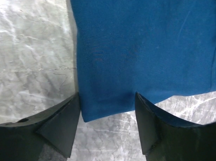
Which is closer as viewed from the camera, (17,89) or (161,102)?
(17,89)

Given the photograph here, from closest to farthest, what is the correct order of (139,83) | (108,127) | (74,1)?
(74,1)
(139,83)
(108,127)

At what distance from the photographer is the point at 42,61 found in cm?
12.7

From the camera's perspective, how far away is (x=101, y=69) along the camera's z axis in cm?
13.9

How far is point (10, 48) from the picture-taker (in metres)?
0.116

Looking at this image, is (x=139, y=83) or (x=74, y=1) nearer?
(x=74, y=1)

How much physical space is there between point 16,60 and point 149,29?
0.129 meters

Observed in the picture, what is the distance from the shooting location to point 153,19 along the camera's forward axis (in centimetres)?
13.8

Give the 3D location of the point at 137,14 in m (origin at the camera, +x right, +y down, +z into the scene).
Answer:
(0.028, -0.064, 0.131)

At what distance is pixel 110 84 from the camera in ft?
0.484

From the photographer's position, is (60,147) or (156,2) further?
(156,2)

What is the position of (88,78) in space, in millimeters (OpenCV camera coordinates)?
(-19, -2, 138)

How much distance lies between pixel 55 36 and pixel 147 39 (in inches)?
3.62

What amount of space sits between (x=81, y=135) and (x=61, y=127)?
88mm

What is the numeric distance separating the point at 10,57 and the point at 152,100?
0.525ft

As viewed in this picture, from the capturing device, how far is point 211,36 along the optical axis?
170 millimetres

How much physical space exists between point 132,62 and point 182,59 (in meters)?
0.072

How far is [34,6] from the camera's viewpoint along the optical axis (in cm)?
11.0

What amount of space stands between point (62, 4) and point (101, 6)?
0.108 ft

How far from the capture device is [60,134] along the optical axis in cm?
9.1

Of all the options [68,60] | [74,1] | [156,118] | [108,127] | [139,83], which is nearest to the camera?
[156,118]

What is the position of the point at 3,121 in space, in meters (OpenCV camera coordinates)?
(-0.101, 0.039, 0.136)

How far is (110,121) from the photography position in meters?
0.181
